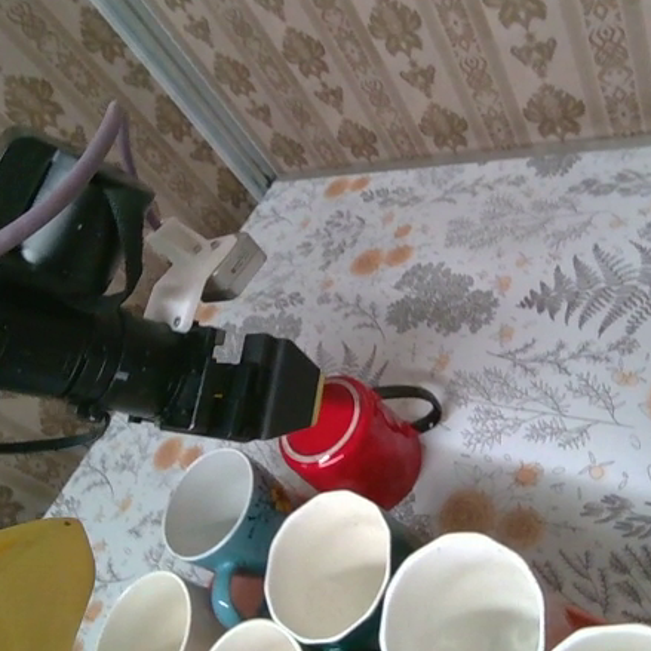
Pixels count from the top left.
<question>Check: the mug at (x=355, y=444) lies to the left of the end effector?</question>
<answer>yes</answer>
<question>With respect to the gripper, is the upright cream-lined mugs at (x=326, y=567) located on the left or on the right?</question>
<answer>left</answer>
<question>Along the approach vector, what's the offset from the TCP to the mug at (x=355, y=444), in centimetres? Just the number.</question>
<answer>26.5</answer>
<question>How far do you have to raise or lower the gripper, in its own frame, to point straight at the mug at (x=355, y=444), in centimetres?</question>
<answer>18.0 down</answer>
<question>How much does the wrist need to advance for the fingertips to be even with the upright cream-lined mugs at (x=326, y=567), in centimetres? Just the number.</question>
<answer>19.0</answer>
